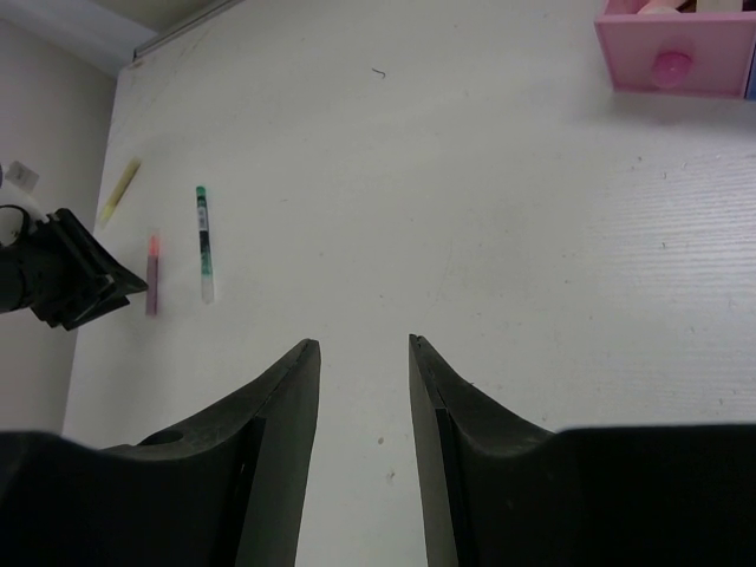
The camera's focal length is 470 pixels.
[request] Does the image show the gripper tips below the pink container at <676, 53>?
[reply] yes
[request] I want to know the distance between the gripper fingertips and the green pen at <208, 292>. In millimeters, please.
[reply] 408 mm
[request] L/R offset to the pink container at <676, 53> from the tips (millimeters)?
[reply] right 168 mm
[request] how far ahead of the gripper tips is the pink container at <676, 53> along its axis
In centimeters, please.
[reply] 17.8 cm
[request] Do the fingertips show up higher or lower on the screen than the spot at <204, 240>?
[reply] lower
